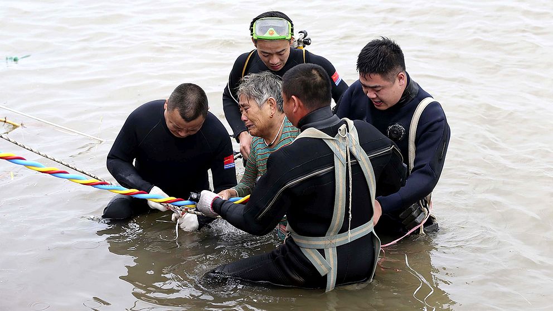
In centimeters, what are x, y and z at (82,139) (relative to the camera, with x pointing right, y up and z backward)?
(-221, 18, -681)

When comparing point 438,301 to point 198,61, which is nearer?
point 438,301

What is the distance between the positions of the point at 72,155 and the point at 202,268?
9.30 ft

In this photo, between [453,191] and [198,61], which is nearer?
[453,191]

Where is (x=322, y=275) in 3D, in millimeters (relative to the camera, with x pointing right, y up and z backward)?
(269, -699, -3494)

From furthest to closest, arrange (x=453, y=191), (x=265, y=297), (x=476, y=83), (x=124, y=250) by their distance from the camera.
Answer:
(x=476, y=83), (x=453, y=191), (x=124, y=250), (x=265, y=297)

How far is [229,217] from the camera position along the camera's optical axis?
3.51 m

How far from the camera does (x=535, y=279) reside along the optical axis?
4.13m

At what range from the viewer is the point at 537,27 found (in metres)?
10.7

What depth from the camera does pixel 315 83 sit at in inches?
127

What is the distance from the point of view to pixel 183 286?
13.0ft

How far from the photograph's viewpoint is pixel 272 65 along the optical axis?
489 cm

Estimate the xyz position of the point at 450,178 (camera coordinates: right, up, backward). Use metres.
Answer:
(1.73, -0.22, -5.95)

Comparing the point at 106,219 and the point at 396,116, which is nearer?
the point at 396,116

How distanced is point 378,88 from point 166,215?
7.25ft

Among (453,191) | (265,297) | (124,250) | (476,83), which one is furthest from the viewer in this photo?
(476,83)

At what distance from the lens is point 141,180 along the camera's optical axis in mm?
4484

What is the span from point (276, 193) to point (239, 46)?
7.47 metres

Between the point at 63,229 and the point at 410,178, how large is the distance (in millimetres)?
2778

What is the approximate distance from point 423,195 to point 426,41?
271 inches

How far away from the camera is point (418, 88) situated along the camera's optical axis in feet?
13.7

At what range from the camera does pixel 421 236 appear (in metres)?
4.71

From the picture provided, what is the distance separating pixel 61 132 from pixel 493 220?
4.82 meters
